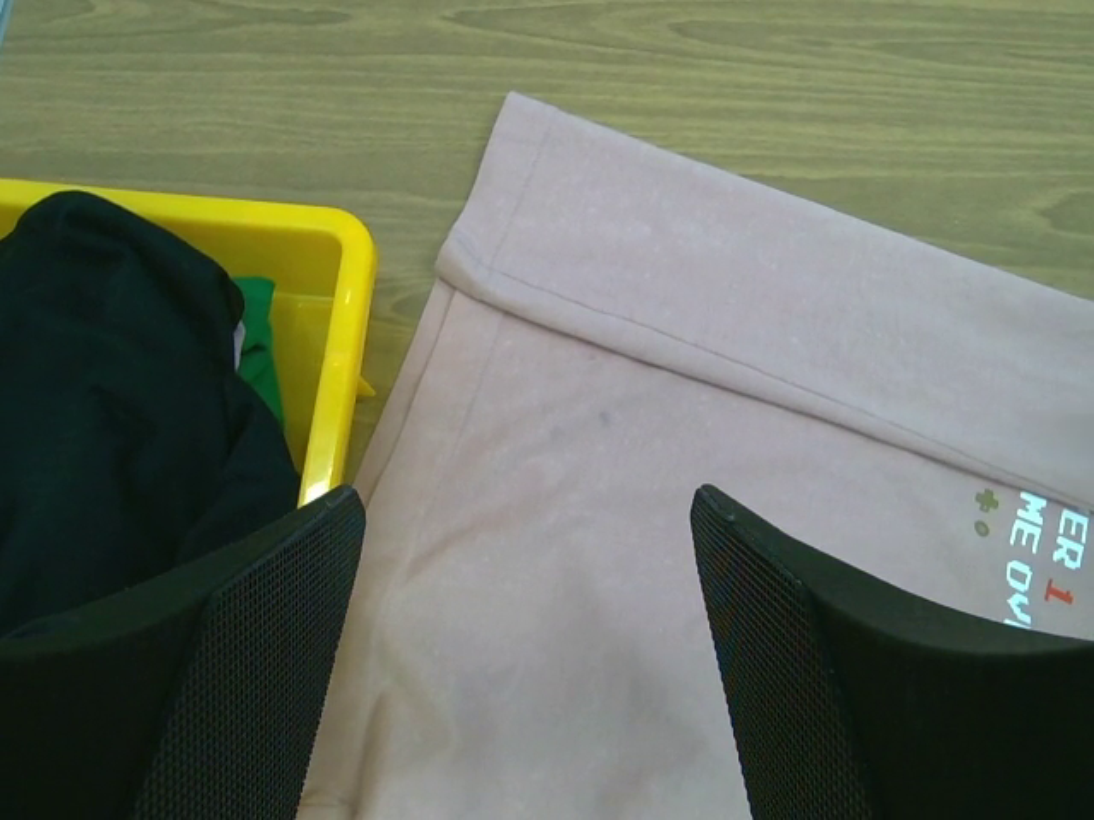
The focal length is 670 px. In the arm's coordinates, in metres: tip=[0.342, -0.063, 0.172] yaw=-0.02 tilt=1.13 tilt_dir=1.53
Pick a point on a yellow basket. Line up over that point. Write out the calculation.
Yellow basket: pixel (317, 251)
Spot straight below the gripper: (522, 547)
Error right in the image ≈ -0.086 m
Error up in the image ≈ 0.119 m
Image right, in the arm's axes = (cos(yaw), sin(yaw)) = (cos(-0.02), sin(-0.02)) = (1.000, -0.020)
Image up, in the arm's axes = (-sin(yaw), cos(yaw)) = (0.020, 1.000)
Move = error right × image right + error up × image up = -0.086 × (1.000, -0.020) + 0.119 × (0.020, 1.000) = (-0.084, 0.121) m
Goal = tip + move = (0.342, -0.063) + (-0.084, 0.121) = (0.258, 0.058) m
Length of the move = √((-0.084)² + 0.121²) = 0.147 m
Lined up before moving (within 0.02 m)? 0.147 ≥ 0.02, so no
